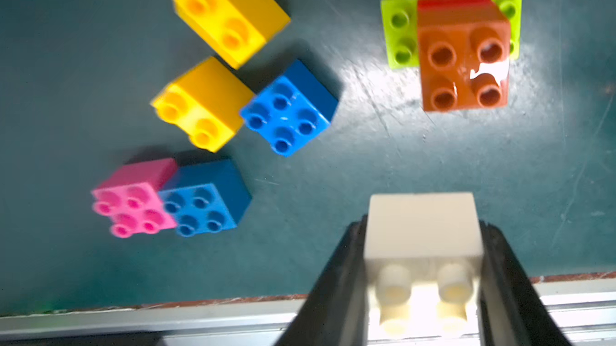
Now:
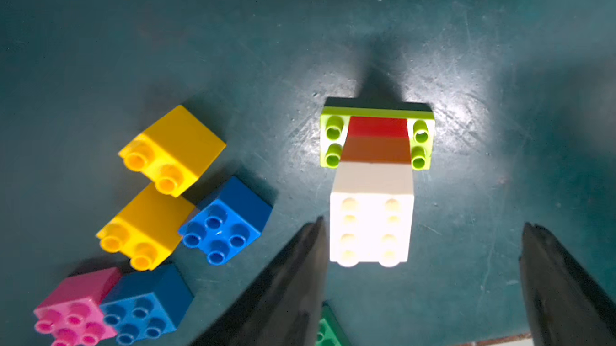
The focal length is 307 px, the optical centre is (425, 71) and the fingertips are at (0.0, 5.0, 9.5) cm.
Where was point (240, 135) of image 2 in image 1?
[306, 7]
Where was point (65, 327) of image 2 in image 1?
[124, 211]
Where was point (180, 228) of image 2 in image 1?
[242, 109]
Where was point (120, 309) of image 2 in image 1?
[179, 197]
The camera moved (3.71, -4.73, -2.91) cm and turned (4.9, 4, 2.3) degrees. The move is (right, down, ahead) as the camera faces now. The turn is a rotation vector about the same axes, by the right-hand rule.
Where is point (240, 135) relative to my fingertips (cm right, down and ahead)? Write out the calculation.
In image 1: (306, 7)
Lens distortion: small, but non-square pixels can throw off triangulation
Estimated depth ≈ 17.4 cm
Right of the camera ≈ -10.5 cm
Down from the camera ≈ 3.4 cm
From the fingertips = (right, down, depth) - fingertips = (-10.5, 3.4, 17.4) - (0.0, 5.0, 9.5) = (-10.5, -1.6, 7.9) cm
Between the fingers? no
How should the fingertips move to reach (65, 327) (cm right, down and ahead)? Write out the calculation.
In image 1: (124, 211)
Lens distortion: small, but non-square pixels can throw off triangulation
Estimated depth ≈ 18.1 cm
Right of the camera ≈ -21.3 cm
Down from the camera ≈ 14.2 cm
From the fingertips = (right, down, depth) - fingertips = (-21.3, 14.2, 18.1) - (0.0, 5.0, 9.5) = (-21.3, 9.2, 8.6) cm
Between the fingers? no
